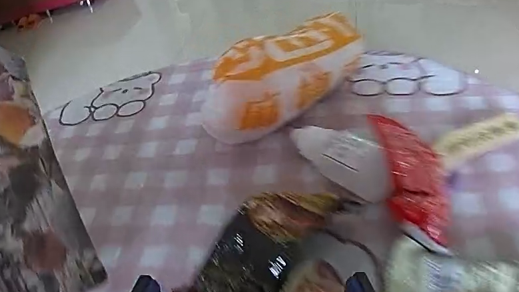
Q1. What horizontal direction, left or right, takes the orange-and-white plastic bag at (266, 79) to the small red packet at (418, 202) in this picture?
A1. right

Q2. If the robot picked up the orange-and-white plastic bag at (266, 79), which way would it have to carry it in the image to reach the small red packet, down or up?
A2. down

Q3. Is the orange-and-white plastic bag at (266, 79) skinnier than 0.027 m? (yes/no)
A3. No.

